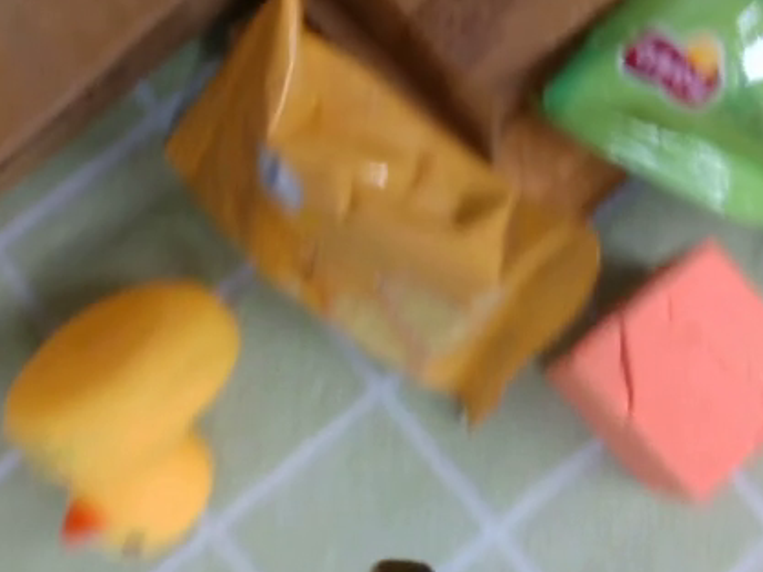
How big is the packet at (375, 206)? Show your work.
Real size ≈ 8.2 cm
Edge pixels: (222, 71), (538, 350)
Apparent size = √((538 − 222)² + (350 − 71)²) = 422 px
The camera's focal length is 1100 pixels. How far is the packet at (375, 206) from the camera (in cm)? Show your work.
Distance from the camera = focal length × real size ÷ apparent size = 1100 × 8.2 ÷ 422 = 21.4 cm
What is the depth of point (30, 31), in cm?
17.3
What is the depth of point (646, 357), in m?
0.216
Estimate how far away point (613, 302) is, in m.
0.242
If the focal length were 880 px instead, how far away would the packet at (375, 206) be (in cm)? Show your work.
Distance from the camera = focal length × real size ÷ apparent size = 880 × 8.2 ÷ 422 = 17.1 cm
